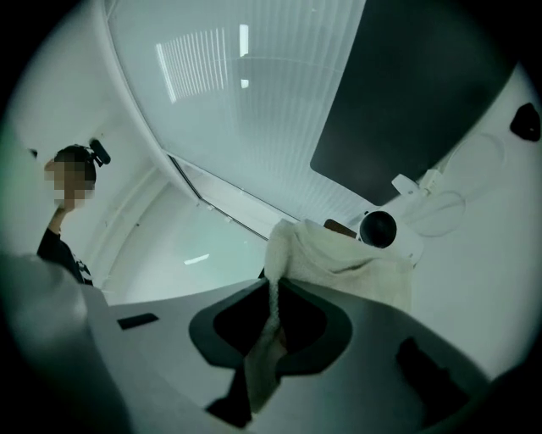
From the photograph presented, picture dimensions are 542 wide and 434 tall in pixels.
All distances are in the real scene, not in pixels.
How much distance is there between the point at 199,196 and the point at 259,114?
5.826 feet

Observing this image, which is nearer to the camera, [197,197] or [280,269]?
[280,269]

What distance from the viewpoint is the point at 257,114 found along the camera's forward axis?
314 mm

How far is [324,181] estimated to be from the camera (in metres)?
0.397

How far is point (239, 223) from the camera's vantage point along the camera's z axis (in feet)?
5.592

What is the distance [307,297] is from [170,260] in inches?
86.45

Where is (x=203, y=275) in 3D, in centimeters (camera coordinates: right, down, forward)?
(-92.2, 75.8, 146.7)

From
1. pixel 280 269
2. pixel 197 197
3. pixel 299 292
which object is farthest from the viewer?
pixel 197 197

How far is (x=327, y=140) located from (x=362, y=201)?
0.787 ft

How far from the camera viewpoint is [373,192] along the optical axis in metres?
0.279

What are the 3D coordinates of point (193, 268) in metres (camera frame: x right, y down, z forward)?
(-1.090, 0.681, 1.498)

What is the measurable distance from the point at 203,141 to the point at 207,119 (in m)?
0.156

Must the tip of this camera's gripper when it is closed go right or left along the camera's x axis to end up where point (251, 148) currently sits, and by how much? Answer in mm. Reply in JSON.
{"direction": "left", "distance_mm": 81}

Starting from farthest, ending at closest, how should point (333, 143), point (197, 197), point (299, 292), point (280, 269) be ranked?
1. point (197, 197)
2. point (333, 143)
3. point (280, 269)
4. point (299, 292)

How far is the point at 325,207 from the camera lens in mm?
492

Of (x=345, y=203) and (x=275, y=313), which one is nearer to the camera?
(x=275, y=313)

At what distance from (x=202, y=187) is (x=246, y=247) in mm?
1176

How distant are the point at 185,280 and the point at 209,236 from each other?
717 mm

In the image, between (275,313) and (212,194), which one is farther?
(212,194)

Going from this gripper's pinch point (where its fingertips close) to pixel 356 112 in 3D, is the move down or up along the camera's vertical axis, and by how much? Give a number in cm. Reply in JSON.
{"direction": "up", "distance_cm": 24.3}

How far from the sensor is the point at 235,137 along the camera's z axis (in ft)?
1.428

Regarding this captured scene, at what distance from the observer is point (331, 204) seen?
1.516 ft

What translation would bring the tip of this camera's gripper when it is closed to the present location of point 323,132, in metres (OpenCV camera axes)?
(0.111, -0.235, 0.128)

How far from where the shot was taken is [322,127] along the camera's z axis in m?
0.266

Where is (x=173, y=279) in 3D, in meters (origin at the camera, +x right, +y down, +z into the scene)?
(-1.438, 0.874, 1.440)

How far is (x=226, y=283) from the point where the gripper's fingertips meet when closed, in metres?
1.644

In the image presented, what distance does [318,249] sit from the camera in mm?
118
